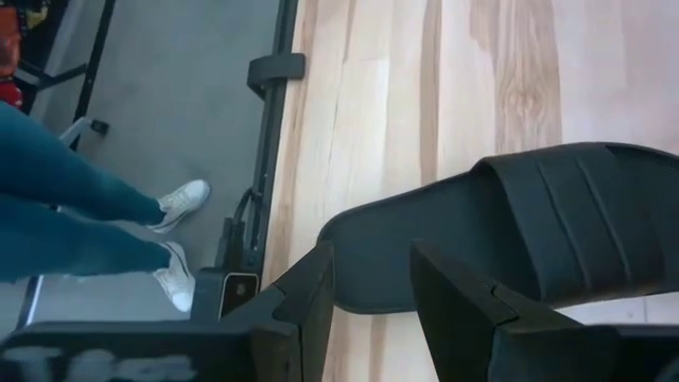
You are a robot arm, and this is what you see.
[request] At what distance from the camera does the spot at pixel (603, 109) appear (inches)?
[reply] Approximately 10.1 inches
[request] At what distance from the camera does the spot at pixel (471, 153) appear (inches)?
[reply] Approximately 10.8 inches
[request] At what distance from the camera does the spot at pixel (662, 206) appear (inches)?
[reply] Approximately 8.2 inches
